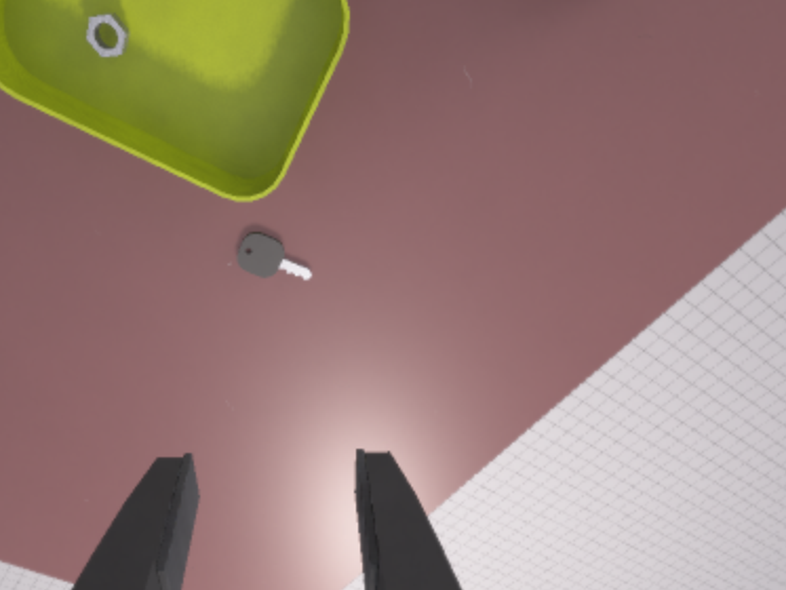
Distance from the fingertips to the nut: 23 cm.
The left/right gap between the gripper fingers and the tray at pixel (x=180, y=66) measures 5 cm left.
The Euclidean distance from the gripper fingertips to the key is 21 cm.
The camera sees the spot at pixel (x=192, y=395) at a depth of 41 cm.
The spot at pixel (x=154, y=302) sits 23 cm from the gripper's fingertips.
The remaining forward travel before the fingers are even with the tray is 20 cm.
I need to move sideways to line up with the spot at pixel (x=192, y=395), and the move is 7 cm left.
